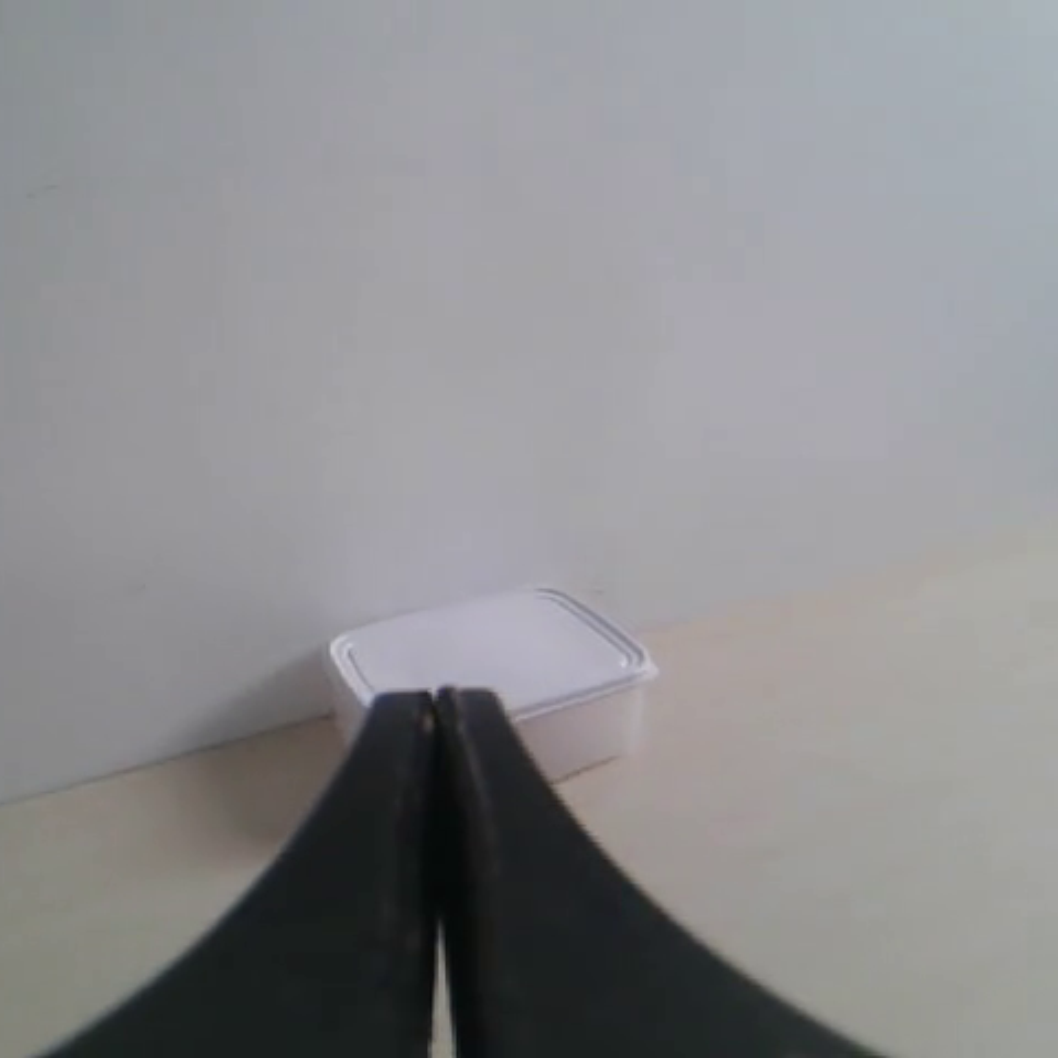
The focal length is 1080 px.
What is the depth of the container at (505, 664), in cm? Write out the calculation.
Actual span ≈ 19.6 cm
Edges: (331, 643), (643, 700)
Span in the image = √((643 - 331)² + (700 - 643)²) = 317 px
Depth = focal length × actual span / span in the image = 1080 × 19.6 / 317 = 66.8 cm
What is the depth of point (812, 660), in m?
0.776
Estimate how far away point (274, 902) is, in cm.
7.6
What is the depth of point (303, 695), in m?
0.709
